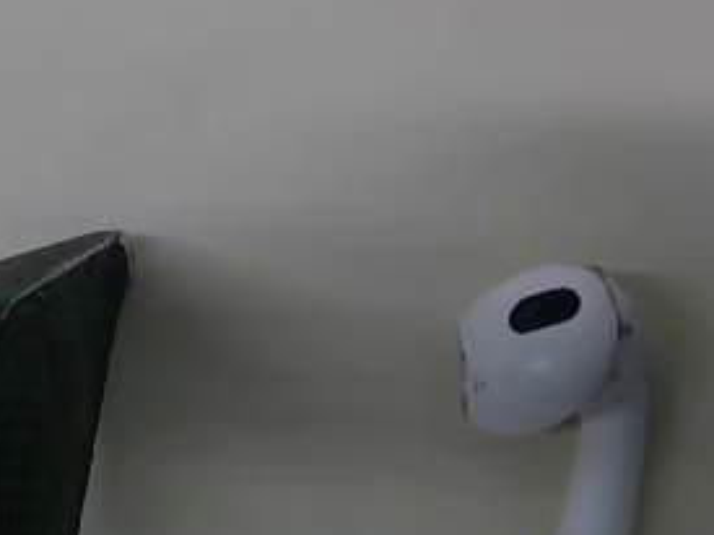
Query: Say the depth of the spot at pixel x=517, y=123. (in cm) A rough figure will do.
Result: 10 cm
Query: Camera distance of the spot at pixel x=385, y=468 (cm)? A rough figure will do.
Result: 10 cm
Query: From where this photo was taken, how far away is the spot at pixel x=541, y=453 (cm)? A rough figure will do.
Result: 10 cm
Query: Taking depth into account, what's the distance between the spot at pixel x=362, y=533 and the spot at pixel x=151, y=164 (cm)? A rough figure will do.
Result: 4 cm
Query: Where along the depth axis is the spot at pixel x=362, y=533, counting from the camera (cm)? A rough figure will do.
Result: 10 cm
